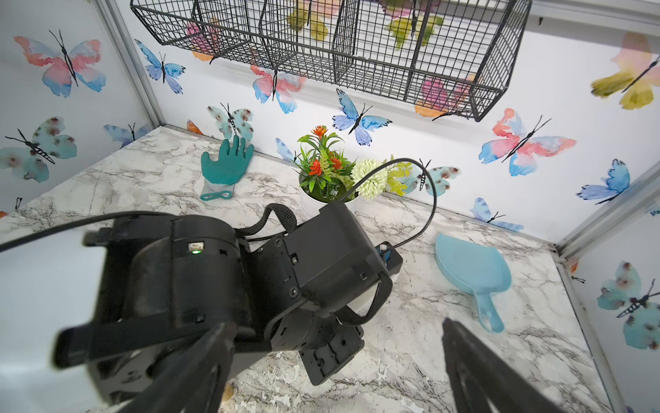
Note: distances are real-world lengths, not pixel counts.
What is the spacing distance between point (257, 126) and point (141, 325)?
0.621m

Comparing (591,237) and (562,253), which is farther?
(562,253)

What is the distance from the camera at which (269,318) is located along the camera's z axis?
0.455 ft

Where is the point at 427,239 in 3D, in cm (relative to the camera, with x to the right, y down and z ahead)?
(21.5, 7.2, 51.7)

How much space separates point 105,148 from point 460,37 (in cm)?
87.7

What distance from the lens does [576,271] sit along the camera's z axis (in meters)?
0.524

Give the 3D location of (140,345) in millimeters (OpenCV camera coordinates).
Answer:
(-73, 50, 88)

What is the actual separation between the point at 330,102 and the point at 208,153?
1.126ft

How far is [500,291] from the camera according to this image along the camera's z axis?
16.69 inches

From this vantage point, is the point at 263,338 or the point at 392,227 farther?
the point at 392,227

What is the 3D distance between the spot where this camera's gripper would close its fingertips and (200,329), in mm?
57

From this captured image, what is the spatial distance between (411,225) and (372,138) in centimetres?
21.5

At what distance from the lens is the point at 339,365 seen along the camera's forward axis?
0.226m

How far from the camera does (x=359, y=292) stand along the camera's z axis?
0.160 meters

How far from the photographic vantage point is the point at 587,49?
35.5cm

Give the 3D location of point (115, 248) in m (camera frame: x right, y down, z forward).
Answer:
(-0.102, 0.019, 0.109)

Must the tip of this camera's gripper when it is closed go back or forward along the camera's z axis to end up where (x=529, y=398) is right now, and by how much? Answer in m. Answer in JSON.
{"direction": "back", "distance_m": 0.035}

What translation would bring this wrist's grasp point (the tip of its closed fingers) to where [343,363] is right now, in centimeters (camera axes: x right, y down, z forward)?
(1.1, 9.5, 13.2)

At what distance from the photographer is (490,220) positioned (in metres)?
0.590

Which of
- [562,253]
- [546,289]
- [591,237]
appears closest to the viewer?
[546,289]

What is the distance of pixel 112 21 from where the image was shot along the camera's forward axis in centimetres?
55.4

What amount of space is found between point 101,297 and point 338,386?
1.059 ft

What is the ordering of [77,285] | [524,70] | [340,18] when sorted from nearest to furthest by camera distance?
1. [77,285]
2. [340,18]
3. [524,70]

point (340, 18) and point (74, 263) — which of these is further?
point (340, 18)

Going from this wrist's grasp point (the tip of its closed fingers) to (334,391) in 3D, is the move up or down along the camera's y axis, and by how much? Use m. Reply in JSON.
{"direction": "down", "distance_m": 0.190}

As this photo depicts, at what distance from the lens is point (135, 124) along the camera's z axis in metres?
0.686

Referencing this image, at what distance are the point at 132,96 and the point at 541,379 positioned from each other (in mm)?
1085
